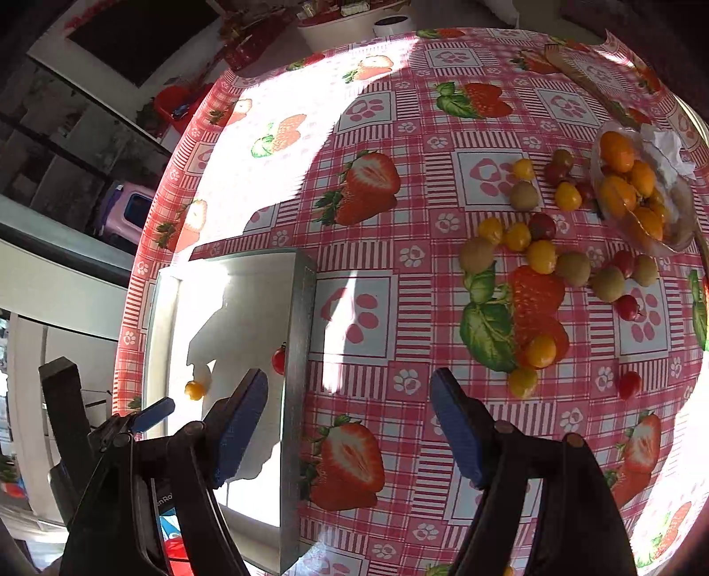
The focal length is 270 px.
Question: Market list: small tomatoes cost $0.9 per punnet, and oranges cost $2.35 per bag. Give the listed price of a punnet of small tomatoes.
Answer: A punnet of small tomatoes costs $0.9.

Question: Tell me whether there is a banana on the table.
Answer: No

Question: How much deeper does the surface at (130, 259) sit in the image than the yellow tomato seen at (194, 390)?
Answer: Around 33 in.

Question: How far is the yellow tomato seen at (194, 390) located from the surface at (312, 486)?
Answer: Around 6 in.

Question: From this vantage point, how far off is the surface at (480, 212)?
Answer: Around 7 in.

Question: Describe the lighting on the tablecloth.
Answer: Bright sunlight with strong shadows

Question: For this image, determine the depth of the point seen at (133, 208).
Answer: Around 41 in.

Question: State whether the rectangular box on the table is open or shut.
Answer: Open

